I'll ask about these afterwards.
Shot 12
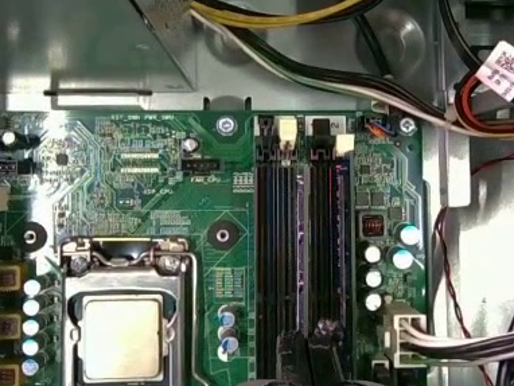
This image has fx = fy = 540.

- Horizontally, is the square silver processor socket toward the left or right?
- Left.
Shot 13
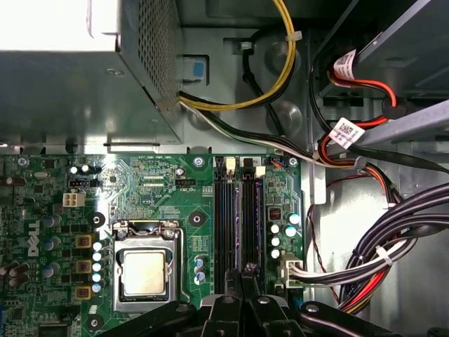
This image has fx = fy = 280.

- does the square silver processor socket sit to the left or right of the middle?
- Left.
